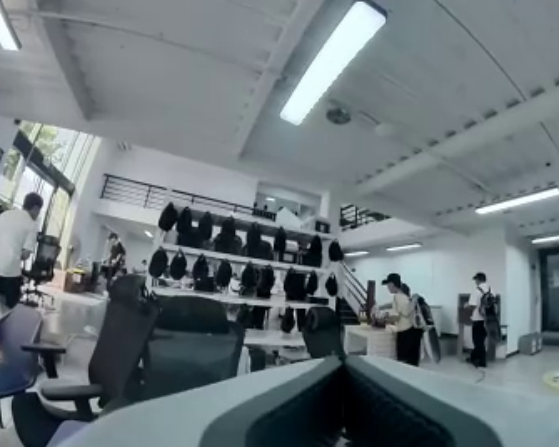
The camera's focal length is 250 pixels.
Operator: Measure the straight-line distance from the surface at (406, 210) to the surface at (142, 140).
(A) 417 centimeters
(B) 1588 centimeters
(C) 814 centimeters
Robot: (A)
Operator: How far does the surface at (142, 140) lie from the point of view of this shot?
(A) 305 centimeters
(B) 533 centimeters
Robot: (A)
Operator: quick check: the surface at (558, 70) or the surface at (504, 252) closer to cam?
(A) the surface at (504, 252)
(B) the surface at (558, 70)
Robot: (B)
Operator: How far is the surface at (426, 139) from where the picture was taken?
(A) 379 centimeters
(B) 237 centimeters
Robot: (B)
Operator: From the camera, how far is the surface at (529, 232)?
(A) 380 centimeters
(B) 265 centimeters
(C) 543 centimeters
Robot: (A)
